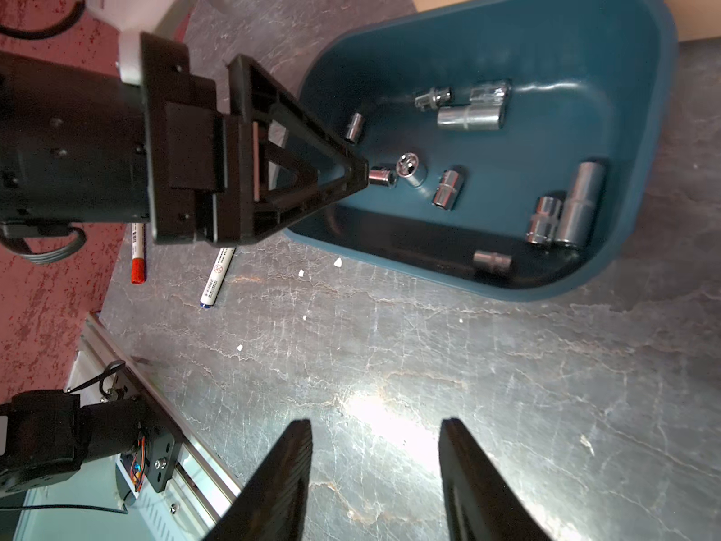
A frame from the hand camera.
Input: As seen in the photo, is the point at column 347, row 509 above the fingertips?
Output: no
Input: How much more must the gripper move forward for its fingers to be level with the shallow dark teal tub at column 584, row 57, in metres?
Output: 0.162m
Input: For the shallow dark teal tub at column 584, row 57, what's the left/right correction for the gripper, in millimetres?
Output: 132mm to the right
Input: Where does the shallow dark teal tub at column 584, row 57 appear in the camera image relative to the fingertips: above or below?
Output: above
